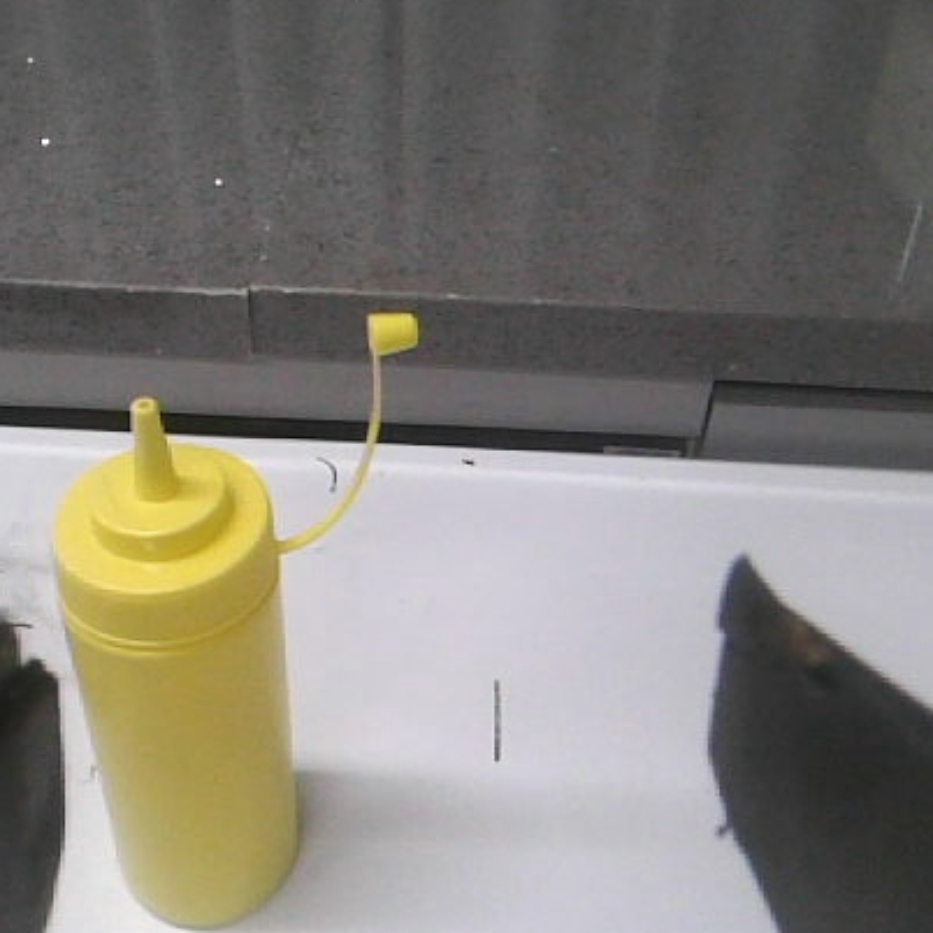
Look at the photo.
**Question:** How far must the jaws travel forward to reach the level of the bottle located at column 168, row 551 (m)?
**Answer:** The along-axis distance from the fingertips to the bottle located at column 168, row 551 works out to 0.160 meters.

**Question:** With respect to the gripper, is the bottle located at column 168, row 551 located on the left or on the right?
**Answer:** Aligning the TCP with the bottle located at column 168, row 551 requires a shift to the left.

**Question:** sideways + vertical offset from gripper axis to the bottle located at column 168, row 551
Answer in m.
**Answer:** The alignment correction needed for the bottle located at column 168, row 551 in the tool frame is 0.052 meters to the left and 0.072 meters down.

